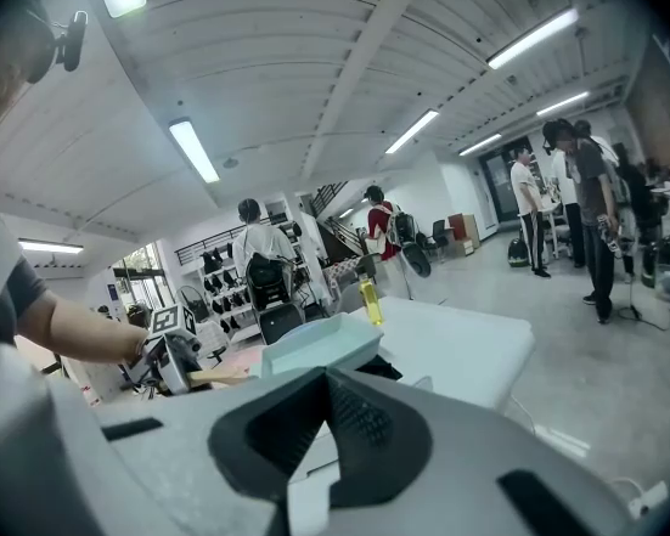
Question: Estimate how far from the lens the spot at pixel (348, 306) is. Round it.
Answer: 133 centimeters

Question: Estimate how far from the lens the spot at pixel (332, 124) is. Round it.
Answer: 224 centimeters

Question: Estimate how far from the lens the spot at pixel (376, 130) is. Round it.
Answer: 297 centimeters

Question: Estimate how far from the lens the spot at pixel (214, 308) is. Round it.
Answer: 290 centimeters

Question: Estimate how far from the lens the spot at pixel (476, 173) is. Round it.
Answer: 458 centimeters

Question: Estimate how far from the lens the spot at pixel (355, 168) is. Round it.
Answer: 445 centimeters

